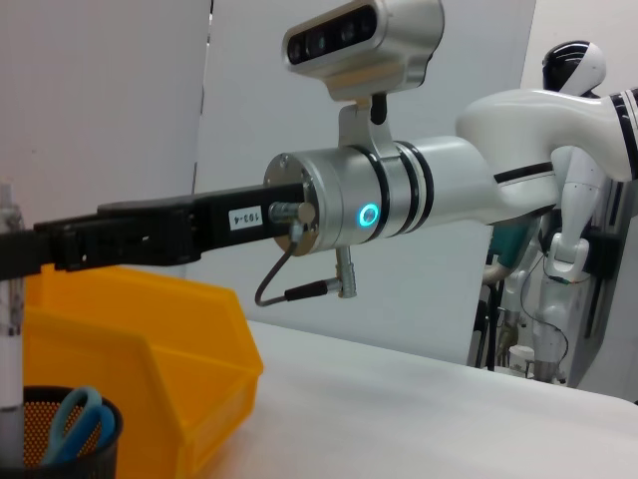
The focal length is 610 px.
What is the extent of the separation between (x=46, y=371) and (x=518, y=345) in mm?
1997

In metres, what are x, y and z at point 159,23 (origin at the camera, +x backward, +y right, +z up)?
(-0.674, -0.167, 0.240)

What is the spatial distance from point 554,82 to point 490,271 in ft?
2.43

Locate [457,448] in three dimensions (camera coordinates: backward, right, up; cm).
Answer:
(-54.2, 12.8, -18.3)

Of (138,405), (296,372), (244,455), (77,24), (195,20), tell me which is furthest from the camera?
(195,20)

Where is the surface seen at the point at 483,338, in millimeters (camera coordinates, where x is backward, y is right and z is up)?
(-2173, 612, -345)

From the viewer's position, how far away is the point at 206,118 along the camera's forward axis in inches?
32.21

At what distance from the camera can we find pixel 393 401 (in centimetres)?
62.2

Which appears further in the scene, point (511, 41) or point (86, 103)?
point (511, 41)

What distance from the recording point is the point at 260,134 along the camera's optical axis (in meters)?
0.81

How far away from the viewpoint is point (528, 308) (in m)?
1.91

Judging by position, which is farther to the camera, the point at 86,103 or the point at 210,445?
the point at 86,103

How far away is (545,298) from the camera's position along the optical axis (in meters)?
1.72

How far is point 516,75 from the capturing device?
0.73 metres

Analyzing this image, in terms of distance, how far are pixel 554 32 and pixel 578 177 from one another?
0.83 m

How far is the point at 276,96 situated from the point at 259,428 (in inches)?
17.33

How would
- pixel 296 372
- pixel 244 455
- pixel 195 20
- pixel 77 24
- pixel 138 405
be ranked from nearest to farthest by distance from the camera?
1. pixel 138 405
2. pixel 244 455
3. pixel 77 24
4. pixel 296 372
5. pixel 195 20

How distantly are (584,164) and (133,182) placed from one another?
1377 mm

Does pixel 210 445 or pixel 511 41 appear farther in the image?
pixel 511 41

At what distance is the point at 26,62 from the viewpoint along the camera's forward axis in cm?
48.9

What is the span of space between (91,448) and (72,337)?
103 mm

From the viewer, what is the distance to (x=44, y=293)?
0.54 m

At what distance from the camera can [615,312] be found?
1.81 metres
